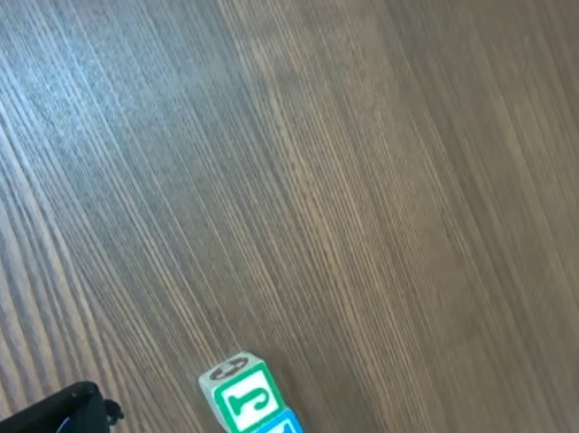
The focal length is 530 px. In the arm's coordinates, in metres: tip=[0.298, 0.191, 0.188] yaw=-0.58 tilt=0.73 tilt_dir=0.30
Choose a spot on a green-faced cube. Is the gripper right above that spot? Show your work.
Green-faced cube: at (239, 387)
Going straight down, the gripper lands at: (166, 315)
Offset right in the image ≈ 0.030 m
Offset up in the image ≈ -0.033 m
Image right, in the arm's axes = (cos(yaw), sin(yaw)) = (cos(-0.58), sin(-0.58)) = (0.836, -0.548)
Image up, in the arm's axes = (-sin(yaw), cos(yaw)) = (0.548, 0.836)
Move = offset right × image right + offset up × image up = 0.030 × (0.836, -0.548) + (-0.033) × (0.548, 0.836) = (0.007, -0.044) m
New position = tip + move = (0.298, 0.191) + (0.007, -0.044) = (0.305, 0.147) m
Distance to move = √(0.007² + (-0.044)²) = 0.045 m
Lined up (within 0.02 m)? 0.045 ≥ 0.02, so no
